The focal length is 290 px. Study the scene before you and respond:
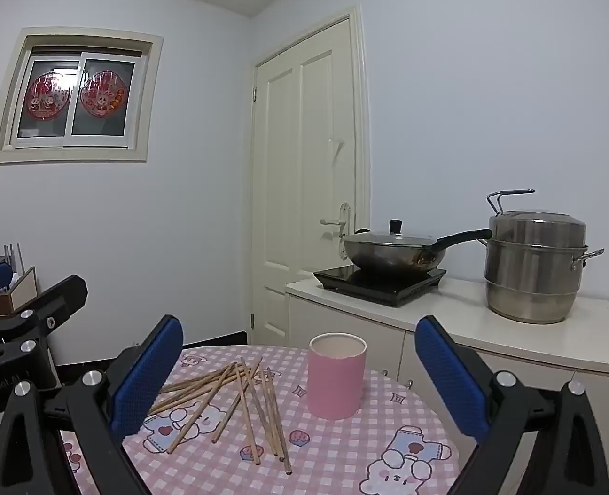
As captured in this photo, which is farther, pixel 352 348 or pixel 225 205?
pixel 225 205

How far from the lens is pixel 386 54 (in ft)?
3.387

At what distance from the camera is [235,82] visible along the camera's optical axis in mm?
1774

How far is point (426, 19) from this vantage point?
2.800ft

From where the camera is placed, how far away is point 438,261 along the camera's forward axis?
743 millimetres

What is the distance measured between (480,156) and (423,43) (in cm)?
53.3

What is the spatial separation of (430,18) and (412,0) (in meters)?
0.154

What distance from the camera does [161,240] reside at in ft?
5.225

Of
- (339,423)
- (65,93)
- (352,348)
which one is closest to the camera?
(339,423)

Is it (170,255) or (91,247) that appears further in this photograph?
(170,255)

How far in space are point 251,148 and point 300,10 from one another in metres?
1.001

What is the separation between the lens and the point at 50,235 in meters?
1.133

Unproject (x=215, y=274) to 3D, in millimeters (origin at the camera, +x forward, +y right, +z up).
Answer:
(1848, -581, -179)

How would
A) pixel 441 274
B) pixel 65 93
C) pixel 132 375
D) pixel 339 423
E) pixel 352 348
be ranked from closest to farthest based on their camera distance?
pixel 132 375
pixel 339 423
pixel 352 348
pixel 441 274
pixel 65 93

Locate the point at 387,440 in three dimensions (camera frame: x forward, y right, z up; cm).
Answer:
(30.9, 11.0, -25.4)

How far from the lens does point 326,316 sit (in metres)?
0.740

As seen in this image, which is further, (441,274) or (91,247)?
(91,247)

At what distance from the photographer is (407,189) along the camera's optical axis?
3.477 feet

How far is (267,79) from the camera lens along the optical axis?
1669 mm

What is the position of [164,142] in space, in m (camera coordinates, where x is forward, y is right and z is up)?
(1.529, -0.843, 0.627)

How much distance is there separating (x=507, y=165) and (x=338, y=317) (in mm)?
735

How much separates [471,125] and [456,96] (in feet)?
0.418

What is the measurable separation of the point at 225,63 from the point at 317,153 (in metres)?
1.078
